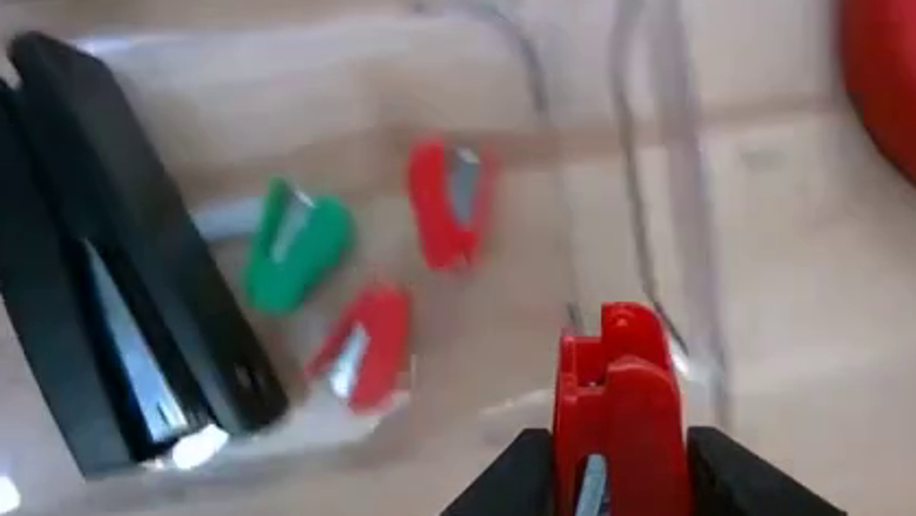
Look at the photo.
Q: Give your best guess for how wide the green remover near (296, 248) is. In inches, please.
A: 1.0 inches
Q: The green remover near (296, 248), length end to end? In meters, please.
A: 0.037 meters
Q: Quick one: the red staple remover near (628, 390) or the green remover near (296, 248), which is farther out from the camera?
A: the green remover
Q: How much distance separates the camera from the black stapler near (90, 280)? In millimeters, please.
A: 199 millimeters
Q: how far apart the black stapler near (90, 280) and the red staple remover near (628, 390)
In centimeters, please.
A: 18.0 centimeters
